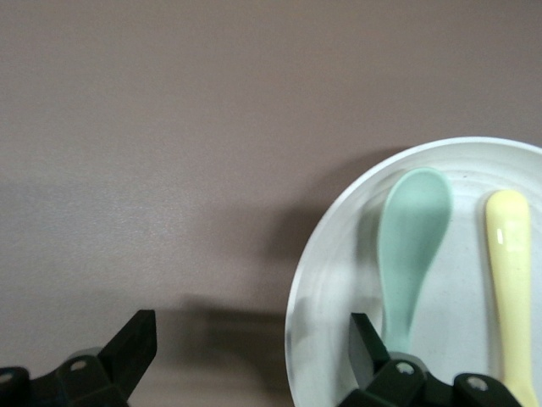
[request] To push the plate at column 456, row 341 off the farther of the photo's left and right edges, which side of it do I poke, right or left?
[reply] Right.
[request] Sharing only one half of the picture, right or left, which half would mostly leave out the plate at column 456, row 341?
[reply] Left.
